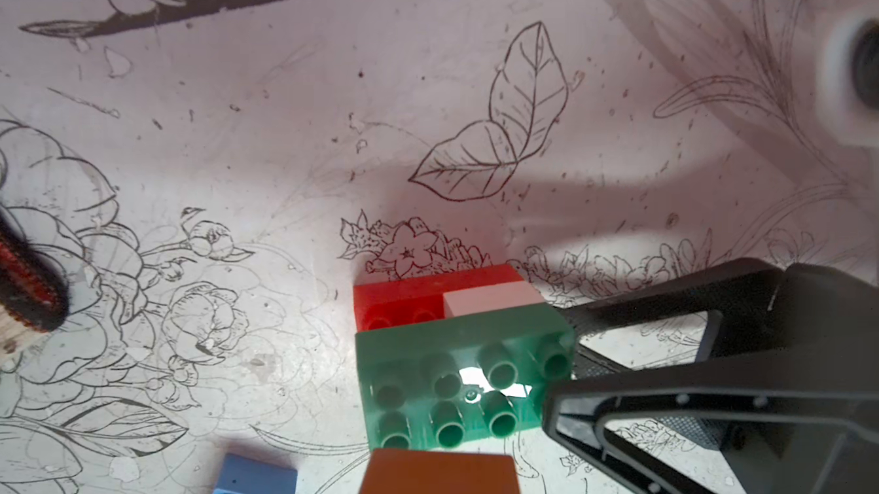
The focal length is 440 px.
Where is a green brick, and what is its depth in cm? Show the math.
Pixel: (453, 377)
Edges: (361, 396), (572, 362)
Apparent size = √((572 - 361)² + (396 - 362)²) = 214 px
Physical size ≈ 6.2 cm
Depth = focal length × physical size / apparent size = 440 × 6.2 / 214 = 12.7 cm
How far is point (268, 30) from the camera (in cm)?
13.6
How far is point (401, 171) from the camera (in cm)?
15.9
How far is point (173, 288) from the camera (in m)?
0.159
